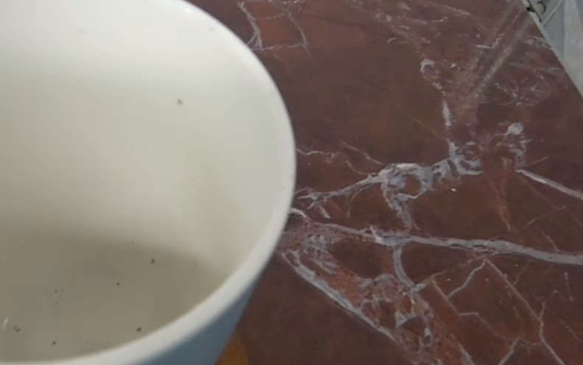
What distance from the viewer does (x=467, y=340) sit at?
216 mm

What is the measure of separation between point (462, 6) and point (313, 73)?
0.159 meters

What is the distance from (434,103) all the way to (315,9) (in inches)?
3.82

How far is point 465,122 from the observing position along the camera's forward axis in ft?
1.001

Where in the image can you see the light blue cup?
[17, 202]

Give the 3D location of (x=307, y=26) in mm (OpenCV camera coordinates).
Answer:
(8, -93, 322)

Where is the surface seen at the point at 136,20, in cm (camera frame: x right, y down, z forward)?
(-3.1, -3.0, 9.5)

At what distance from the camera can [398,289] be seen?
0.221 m

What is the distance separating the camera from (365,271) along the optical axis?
221 mm

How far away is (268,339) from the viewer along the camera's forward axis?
0.619 ft

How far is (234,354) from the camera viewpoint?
17.0 centimetres

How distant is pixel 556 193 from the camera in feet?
0.949

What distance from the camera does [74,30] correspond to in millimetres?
97

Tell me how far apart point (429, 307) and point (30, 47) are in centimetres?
18.3
